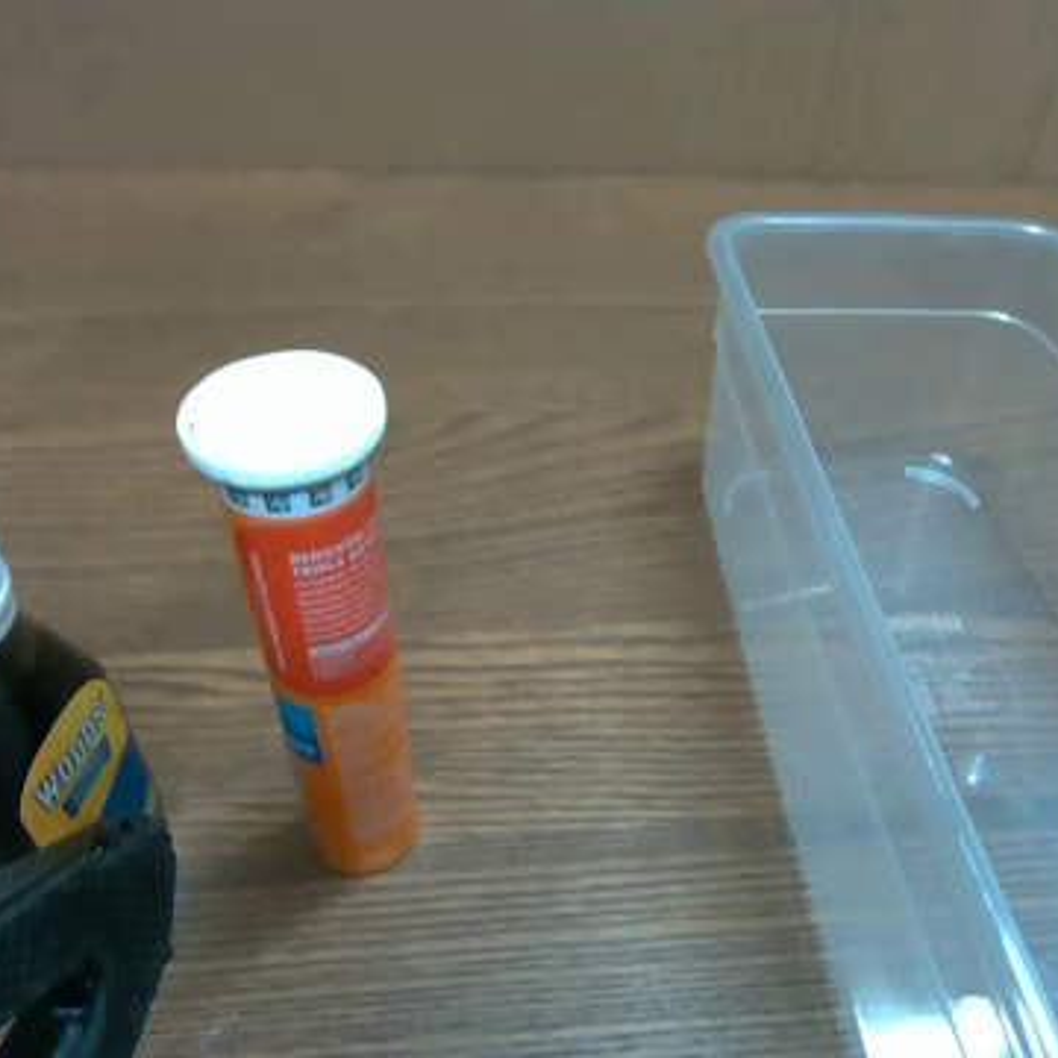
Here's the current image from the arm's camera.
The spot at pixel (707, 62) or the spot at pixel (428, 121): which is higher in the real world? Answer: The spot at pixel (707, 62)
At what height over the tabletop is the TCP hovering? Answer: Around 0.143 m
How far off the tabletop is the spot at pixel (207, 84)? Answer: Around 0.045 m
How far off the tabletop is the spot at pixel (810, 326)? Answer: Around 0.065 m
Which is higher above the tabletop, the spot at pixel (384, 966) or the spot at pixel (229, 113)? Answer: The spot at pixel (229, 113)
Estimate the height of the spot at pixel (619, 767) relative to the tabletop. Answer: Around 0.000 m
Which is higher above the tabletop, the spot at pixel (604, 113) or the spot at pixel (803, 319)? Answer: The spot at pixel (803, 319)
